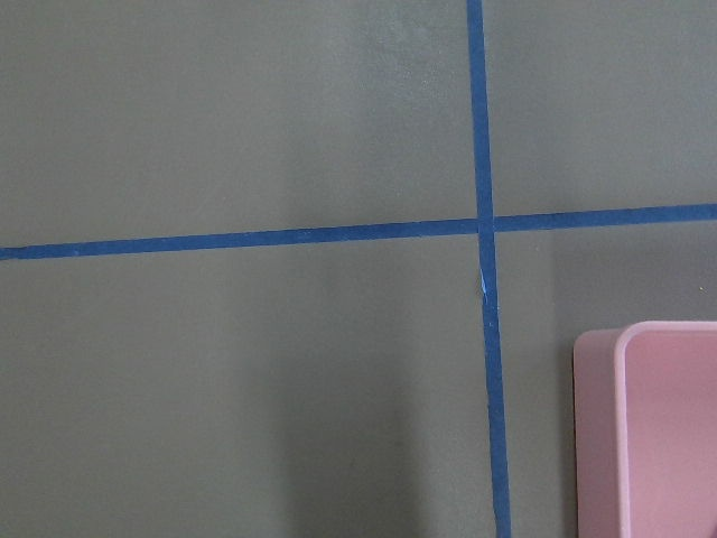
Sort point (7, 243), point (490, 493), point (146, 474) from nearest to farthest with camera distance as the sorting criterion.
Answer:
1. point (490, 493)
2. point (146, 474)
3. point (7, 243)

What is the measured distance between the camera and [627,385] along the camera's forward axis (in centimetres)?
31.8

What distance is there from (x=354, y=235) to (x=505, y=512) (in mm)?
201

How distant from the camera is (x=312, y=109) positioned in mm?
359

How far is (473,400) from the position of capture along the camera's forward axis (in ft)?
1.091

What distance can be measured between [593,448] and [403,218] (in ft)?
0.575

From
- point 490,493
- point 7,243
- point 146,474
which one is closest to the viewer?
point 490,493

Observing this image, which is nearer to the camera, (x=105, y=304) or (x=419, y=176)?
(x=419, y=176)

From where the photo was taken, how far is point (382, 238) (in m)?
0.347

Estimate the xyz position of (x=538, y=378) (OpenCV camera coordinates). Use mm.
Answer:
(113, 70, 328)

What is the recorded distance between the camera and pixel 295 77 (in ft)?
1.189

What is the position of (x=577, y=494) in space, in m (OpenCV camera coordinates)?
(0.134, 0.140, 0.318)

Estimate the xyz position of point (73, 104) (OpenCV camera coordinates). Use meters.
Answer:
(-0.213, -0.121, 0.383)

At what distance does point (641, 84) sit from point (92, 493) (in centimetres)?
46.0

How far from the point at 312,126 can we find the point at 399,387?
0.187 meters

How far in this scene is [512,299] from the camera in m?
0.334

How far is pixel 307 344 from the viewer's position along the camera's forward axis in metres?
0.349

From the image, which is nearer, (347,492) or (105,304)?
(347,492)

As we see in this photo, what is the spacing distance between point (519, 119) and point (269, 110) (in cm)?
17.0

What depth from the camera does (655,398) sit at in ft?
1.035

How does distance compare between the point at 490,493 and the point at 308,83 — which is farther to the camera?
the point at 308,83

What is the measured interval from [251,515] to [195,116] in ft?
0.913

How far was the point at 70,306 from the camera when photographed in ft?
1.226
